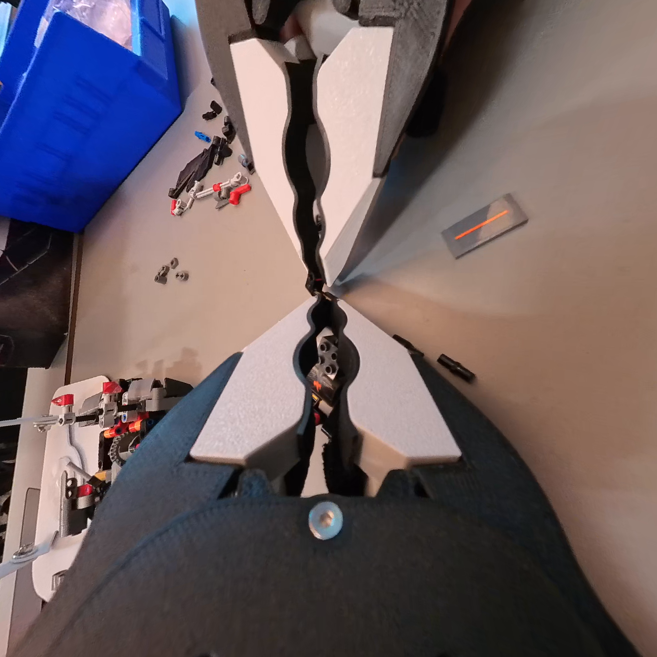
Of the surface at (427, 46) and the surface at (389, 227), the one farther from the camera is the surface at (389, 227).
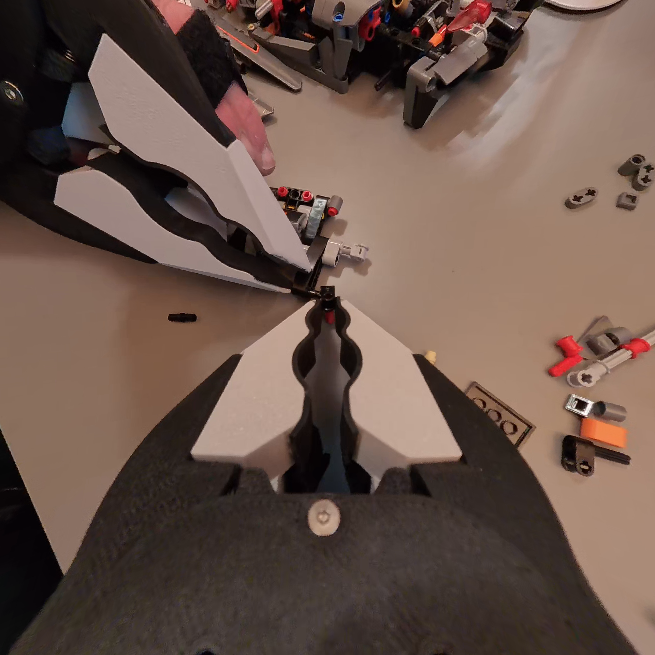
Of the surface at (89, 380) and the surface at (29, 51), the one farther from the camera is the surface at (89, 380).
